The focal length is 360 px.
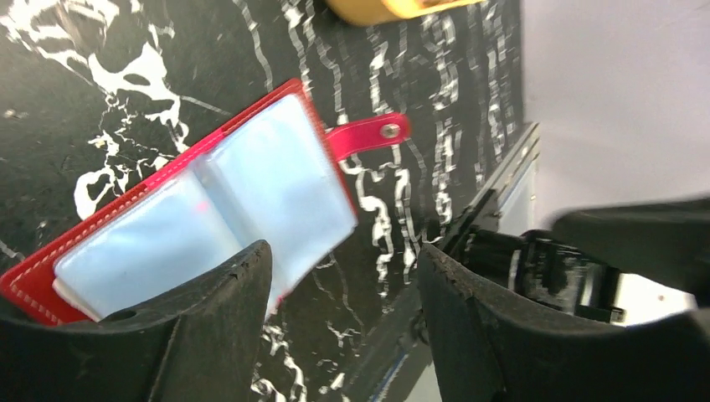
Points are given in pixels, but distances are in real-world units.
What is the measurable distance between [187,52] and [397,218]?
207 mm

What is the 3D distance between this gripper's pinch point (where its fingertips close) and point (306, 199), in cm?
6.7

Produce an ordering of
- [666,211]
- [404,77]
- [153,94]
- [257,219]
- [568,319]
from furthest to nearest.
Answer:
[404,77], [257,219], [153,94], [666,211], [568,319]

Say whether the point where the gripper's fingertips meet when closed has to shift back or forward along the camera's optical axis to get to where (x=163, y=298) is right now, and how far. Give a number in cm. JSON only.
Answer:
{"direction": "back", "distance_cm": 6.4}

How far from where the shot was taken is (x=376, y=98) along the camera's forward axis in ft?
0.874

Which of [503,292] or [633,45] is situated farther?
[633,45]

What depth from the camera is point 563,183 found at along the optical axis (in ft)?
2.020

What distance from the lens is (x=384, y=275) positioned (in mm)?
310

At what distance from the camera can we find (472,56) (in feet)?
1.250

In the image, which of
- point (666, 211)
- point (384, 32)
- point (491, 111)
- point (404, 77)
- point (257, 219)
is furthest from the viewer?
point (491, 111)

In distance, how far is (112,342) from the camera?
0.050 meters

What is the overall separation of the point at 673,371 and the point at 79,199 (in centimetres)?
16.9

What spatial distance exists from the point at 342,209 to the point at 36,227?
0.491 ft

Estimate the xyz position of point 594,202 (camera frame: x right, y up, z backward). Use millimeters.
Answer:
(411, 4, -598)

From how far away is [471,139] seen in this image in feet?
1.347

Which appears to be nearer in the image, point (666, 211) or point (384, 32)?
point (666, 211)

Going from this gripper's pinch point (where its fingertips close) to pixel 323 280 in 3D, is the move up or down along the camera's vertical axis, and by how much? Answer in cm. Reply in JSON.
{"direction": "down", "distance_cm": 3.5}

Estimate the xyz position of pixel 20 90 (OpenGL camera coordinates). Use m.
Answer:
(-0.109, 0.038, -0.119)

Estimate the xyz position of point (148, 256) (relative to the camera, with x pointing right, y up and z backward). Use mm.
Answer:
(-84, -22, -152)

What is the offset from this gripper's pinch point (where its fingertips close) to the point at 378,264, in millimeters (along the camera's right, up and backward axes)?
(27, -32, -151)

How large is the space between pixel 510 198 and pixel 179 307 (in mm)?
552

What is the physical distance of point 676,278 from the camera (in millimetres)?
150

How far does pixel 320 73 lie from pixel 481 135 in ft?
0.892

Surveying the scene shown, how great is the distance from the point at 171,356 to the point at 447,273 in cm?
7.3

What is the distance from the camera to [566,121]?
0.553 meters

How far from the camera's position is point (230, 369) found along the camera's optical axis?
9.9 centimetres

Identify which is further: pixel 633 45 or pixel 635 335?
pixel 633 45
